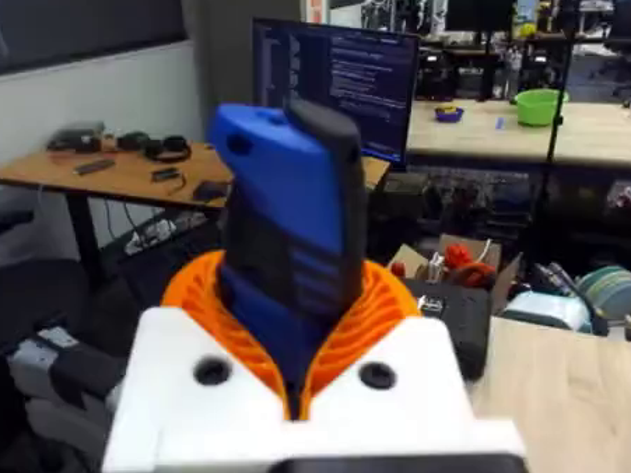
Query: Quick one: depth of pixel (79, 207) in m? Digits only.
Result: 2.32
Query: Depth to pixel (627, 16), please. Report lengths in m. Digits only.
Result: 5.61
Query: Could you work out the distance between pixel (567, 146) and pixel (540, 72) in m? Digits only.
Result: 0.79
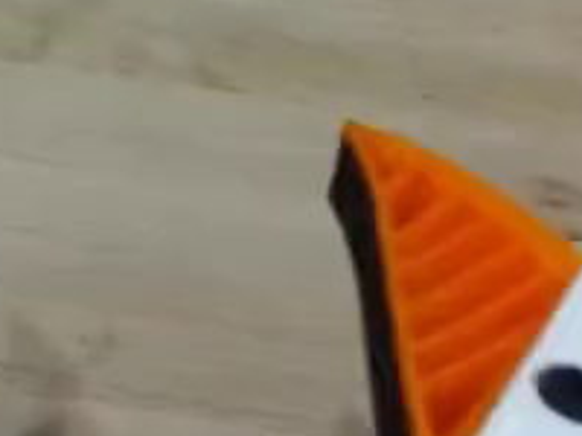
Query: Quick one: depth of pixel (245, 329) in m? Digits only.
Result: 0.47
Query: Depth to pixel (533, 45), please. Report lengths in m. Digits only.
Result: 0.51
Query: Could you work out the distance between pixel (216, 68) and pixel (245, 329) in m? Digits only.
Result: 0.12
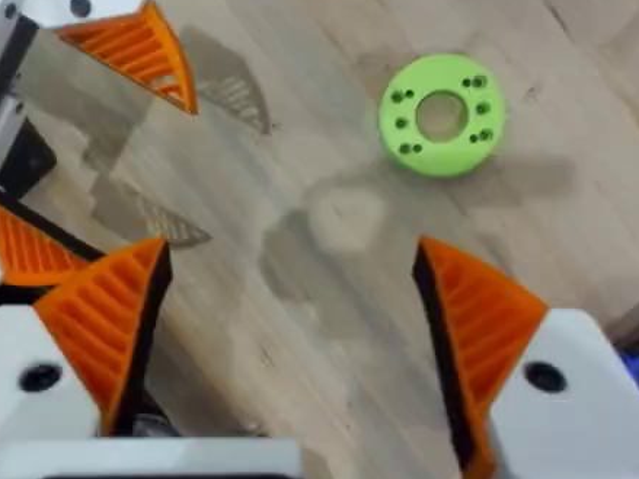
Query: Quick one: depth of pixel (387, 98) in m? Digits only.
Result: 0.40
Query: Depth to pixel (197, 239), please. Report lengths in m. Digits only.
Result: 0.45
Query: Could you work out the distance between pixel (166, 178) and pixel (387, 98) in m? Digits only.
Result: 0.19
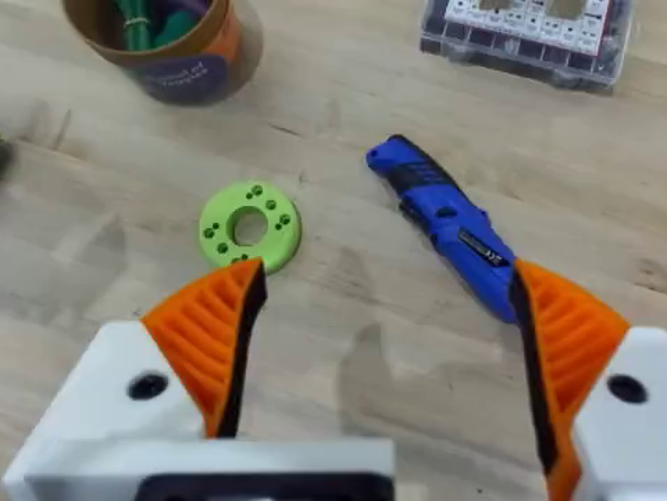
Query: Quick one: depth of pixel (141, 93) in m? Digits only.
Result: 0.53
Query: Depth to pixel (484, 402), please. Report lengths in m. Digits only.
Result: 0.43
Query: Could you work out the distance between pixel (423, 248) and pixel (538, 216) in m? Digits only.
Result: 0.11
